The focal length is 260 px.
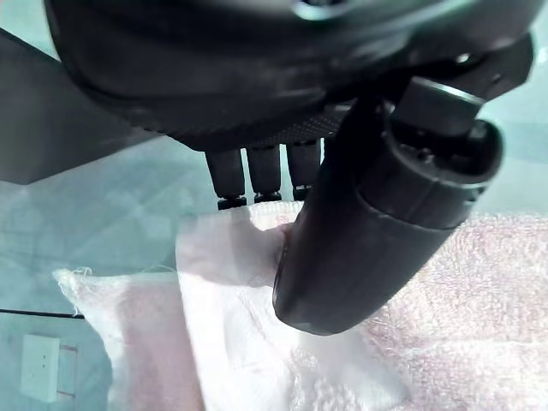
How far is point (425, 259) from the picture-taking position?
0.062m

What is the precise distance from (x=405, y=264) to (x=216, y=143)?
0.064 m

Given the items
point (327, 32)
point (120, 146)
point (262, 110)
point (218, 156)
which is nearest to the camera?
point (327, 32)

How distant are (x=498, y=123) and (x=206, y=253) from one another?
0.213 meters

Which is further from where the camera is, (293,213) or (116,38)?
(293,213)

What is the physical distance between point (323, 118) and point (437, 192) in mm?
31

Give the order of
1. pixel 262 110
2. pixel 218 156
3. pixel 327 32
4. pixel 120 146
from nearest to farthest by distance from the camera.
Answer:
1. pixel 327 32
2. pixel 262 110
3. pixel 218 156
4. pixel 120 146

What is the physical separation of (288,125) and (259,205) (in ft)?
0.192

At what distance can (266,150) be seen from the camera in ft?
0.398

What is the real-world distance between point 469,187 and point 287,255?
0.051m

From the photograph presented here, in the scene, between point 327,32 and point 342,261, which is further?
point 342,261

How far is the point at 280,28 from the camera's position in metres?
0.040

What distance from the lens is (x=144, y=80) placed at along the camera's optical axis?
0.052 metres

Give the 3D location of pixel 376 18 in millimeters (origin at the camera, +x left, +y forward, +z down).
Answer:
(-13, 39, -29)

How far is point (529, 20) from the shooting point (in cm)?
4.1

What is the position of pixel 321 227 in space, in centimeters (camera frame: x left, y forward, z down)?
(-0.8, 6.3, 0.3)

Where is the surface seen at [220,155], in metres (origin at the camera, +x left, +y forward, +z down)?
(0.031, 0.119, -0.028)

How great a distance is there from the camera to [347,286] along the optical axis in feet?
0.222

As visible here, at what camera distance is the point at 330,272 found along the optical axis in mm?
67

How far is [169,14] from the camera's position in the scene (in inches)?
1.54

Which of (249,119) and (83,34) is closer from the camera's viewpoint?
(83,34)

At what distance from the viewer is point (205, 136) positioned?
0.250 ft

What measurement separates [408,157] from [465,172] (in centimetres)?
1.1
